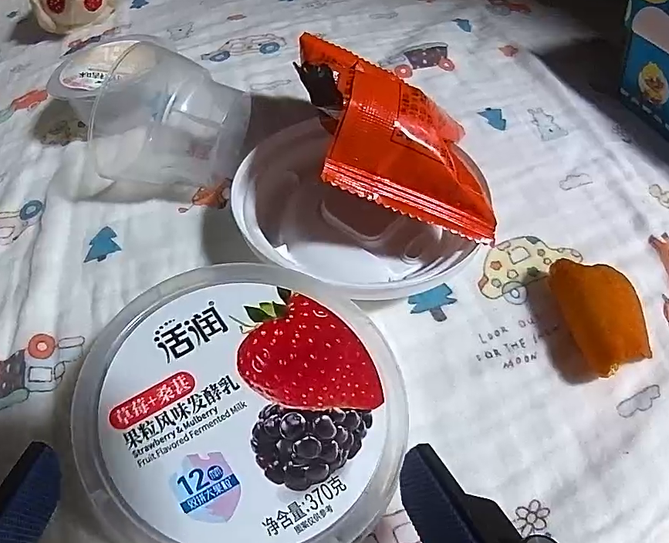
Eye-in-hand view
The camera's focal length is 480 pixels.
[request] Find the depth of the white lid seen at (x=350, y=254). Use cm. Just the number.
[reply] 16.8
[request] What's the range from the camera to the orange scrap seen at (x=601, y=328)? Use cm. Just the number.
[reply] 13.8
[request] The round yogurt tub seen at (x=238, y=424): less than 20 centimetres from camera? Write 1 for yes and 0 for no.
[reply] 1
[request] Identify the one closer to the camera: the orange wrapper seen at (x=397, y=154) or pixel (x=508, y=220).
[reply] orange wrapper seen at (x=397, y=154)
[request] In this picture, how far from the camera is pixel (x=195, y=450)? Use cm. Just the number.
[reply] 9.6
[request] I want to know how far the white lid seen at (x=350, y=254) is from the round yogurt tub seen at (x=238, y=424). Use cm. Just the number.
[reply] 8.1
